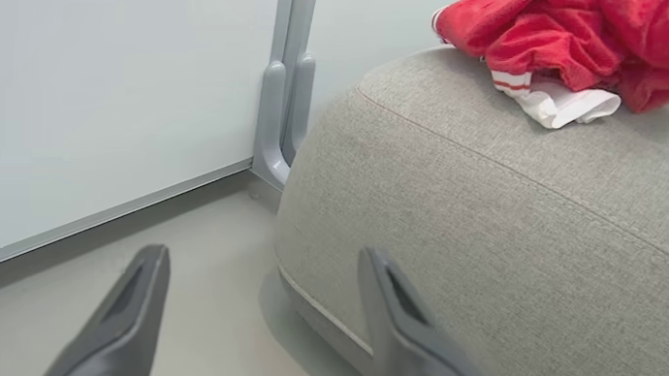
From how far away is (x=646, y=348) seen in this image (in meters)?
0.319

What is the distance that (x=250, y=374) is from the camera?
0.535m

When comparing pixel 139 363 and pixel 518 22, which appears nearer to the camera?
pixel 139 363

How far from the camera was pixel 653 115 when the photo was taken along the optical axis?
16.82 inches

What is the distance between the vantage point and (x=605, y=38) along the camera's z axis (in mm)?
400

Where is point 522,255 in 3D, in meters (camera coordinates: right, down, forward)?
(0.131, 0.048, 0.356)

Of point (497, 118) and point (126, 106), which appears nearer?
point (497, 118)

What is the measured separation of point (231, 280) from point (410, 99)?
0.368 metres

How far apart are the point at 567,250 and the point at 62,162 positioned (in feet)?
1.672

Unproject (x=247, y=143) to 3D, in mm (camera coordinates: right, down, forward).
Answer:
(-141, -74, 770)

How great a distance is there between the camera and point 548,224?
0.354 meters

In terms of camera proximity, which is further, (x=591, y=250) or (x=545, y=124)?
(x=545, y=124)

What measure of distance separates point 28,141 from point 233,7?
1.003 feet

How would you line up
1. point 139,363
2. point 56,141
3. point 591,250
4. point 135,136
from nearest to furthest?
point 139,363 → point 591,250 → point 56,141 → point 135,136

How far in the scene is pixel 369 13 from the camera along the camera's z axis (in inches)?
33.67

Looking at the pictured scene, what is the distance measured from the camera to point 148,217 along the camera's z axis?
71.8 centimetres

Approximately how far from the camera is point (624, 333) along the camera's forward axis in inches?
12.77

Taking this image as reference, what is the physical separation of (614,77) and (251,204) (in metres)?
0.541

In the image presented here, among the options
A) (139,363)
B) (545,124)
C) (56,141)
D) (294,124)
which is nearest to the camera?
(139,363)

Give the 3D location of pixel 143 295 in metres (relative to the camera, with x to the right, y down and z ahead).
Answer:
(-0.034, 0.019, 0.080)

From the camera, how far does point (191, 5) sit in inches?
22.14

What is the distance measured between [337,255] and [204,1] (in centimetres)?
35.4

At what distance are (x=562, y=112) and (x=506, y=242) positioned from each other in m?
0.117
